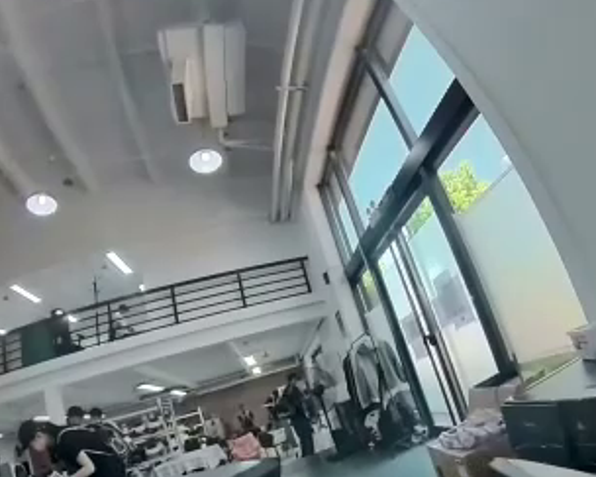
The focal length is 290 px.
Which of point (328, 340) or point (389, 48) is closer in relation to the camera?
point (389, 48)

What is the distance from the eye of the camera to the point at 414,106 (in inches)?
109.26

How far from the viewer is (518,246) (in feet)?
5.480

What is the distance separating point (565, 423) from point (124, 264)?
6282 mm

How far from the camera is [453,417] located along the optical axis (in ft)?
7.939

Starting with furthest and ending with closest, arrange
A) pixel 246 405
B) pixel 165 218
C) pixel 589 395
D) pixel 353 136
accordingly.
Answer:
1. pixel 165 218
2. pixel 246 405
3. pixel 353 136
4. pixel 589 395

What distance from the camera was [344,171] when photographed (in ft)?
16.140

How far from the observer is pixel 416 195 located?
2.864 m

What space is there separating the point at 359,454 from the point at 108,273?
527.8cm

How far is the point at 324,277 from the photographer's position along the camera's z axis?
546.9 centimetres

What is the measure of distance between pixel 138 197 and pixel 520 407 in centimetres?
697.5

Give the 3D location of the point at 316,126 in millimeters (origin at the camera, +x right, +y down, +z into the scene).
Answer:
(247, -1773, 4820)

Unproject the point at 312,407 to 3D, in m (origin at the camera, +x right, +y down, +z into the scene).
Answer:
(0.141, 2.860, 4.568)

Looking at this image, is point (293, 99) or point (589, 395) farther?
point (293, 99)

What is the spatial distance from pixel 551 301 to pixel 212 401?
18.638 ft

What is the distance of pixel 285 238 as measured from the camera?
6.477m

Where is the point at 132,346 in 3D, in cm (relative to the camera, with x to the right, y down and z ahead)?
(-304.8, 174.0, 500.8)

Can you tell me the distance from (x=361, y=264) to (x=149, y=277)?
3.833m

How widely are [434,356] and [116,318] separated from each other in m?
5.339

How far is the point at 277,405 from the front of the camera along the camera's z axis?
191.23 inches

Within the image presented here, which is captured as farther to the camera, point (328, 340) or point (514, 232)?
point (328, 340)

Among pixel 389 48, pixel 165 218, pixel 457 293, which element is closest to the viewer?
pixel 457 293

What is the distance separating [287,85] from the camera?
4383mm
